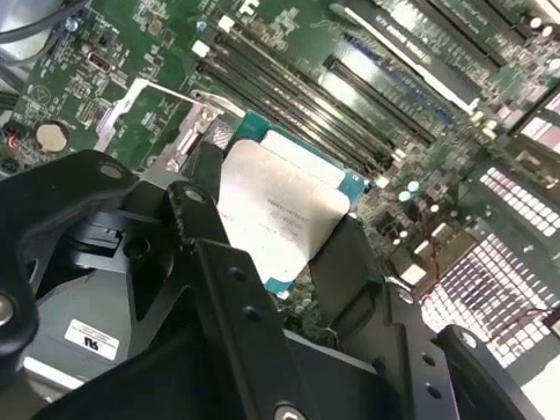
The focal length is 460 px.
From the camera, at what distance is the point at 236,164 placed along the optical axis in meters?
0.140

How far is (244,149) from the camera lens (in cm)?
13.8

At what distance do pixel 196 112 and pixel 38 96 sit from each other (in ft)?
0.351

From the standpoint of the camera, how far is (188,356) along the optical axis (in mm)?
72

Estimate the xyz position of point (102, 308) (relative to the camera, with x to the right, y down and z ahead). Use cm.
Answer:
(-11.0, 6.1, 27.3)

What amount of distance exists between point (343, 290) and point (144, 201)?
63 mm

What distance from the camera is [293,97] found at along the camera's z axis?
308 mm

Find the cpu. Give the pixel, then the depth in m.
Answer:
(281, 212), 0.148 m

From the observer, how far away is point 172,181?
124 millimetres

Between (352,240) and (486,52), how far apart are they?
21.9 centimetres

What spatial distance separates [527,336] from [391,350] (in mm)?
193

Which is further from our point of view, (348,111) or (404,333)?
(348,111)

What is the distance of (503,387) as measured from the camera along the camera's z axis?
0.103 metres

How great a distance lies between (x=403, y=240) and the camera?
360 millimetres

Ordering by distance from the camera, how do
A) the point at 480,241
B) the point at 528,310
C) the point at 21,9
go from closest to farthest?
1. the point at 528,310
2. the point at 21,9
3. the point at 480,241

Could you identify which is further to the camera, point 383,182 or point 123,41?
point 383,182

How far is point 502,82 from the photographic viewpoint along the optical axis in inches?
12.49

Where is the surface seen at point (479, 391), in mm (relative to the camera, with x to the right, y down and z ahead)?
(44, 41, 104)
